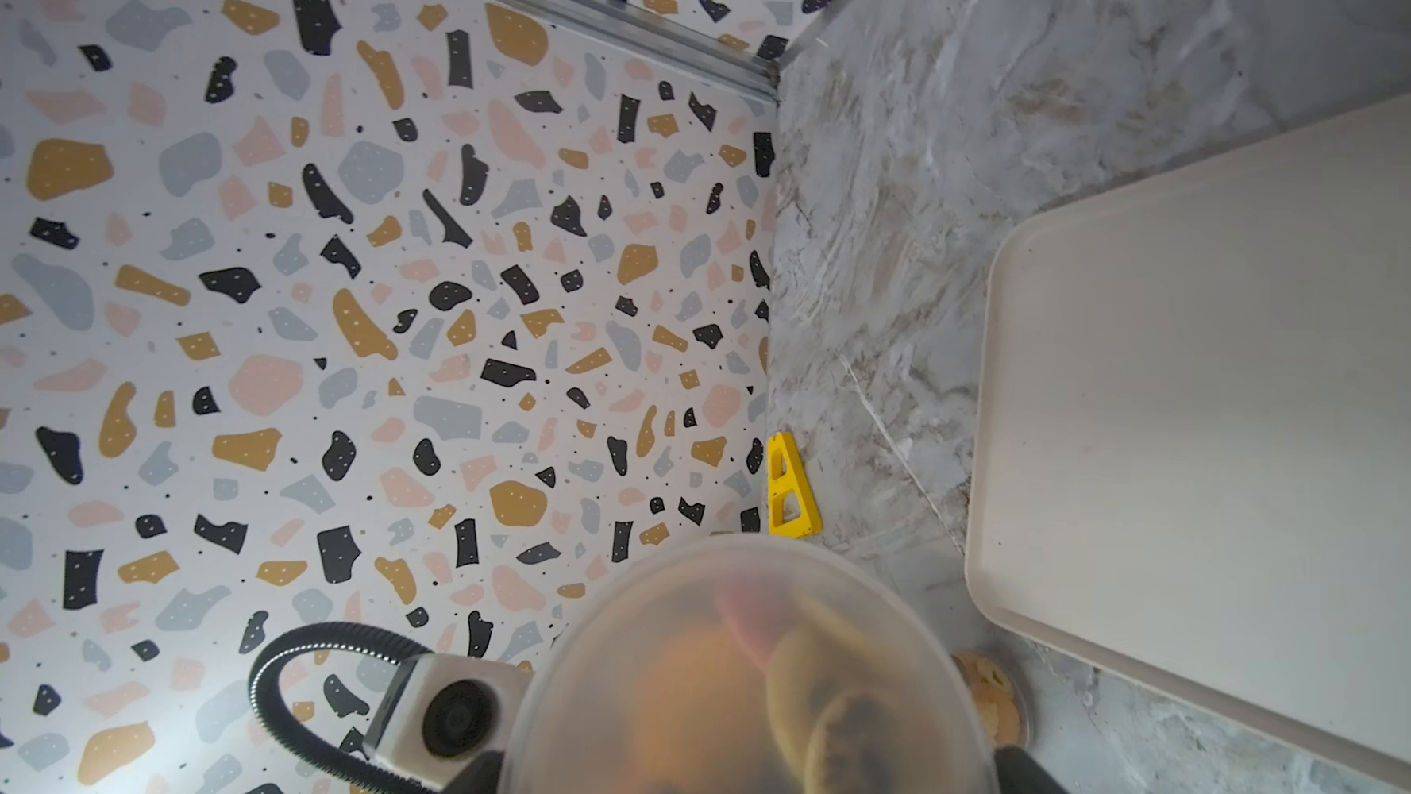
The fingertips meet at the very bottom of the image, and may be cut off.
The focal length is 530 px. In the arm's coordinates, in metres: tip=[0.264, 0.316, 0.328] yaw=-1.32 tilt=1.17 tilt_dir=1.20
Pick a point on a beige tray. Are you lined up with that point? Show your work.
Beige tray: at (1247, 504)
Where the gripper would land if lowered straight down: (754, 777)
Offset right in the picture ≈ -0.038 m, ignoring height (the point only appears right of the landing spot because of the viewpoint)
Offset up in the picture ≈ 0.056 m
Picture right, in the arm's axes = (cos(yaw), sin(yaw)) = (cos(-1.32), sin(-1.32)) = (0.248, -0.969)
Picture up, in the arm's axes = (-sin(yaw), cos(yaw)) = (0.969, 0.248)
Move = offset right · picture right + offset up · picture up = -0.038 · (0.248, -0.969) + 0.056 · (0.969, 0.248) = (0.045, 0.051) m
Target = tip + move = (0.264, 0.316) + (0.045, 0.051) = (0.309, 0.367) m
Length of the move = √(0.045² + 0.051²) = 0.068 m
Lined up (within 0.02 m)? 0.068 ≥ 0.02, so no
